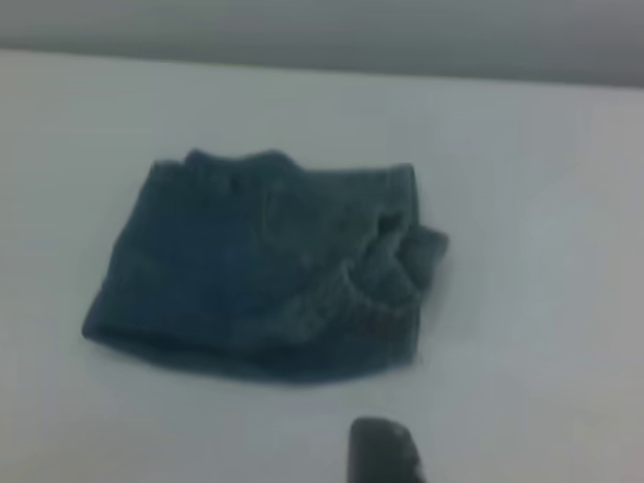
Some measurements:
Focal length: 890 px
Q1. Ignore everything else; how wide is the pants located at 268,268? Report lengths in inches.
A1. Probably around 10.4 inches.

